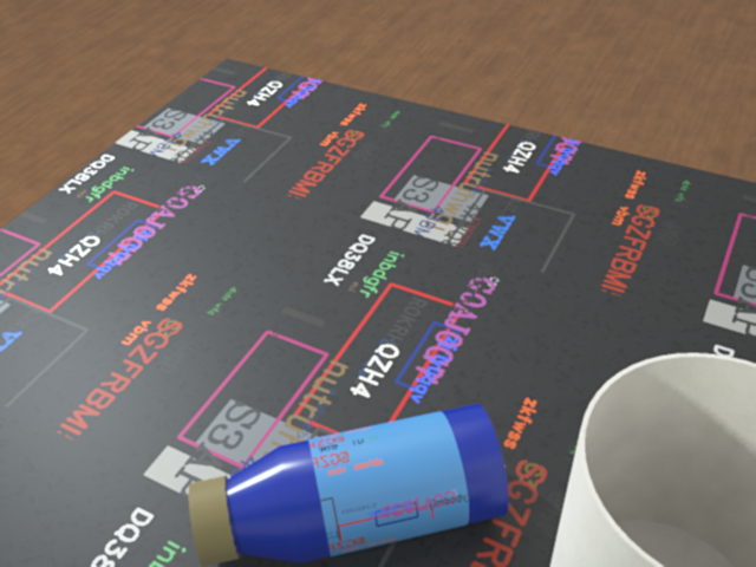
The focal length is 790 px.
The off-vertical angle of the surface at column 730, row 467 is 0°.
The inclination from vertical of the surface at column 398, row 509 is 30°.
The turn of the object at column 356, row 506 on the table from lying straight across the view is 13°.
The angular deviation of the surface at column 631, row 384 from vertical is 0°.
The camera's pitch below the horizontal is 44°.
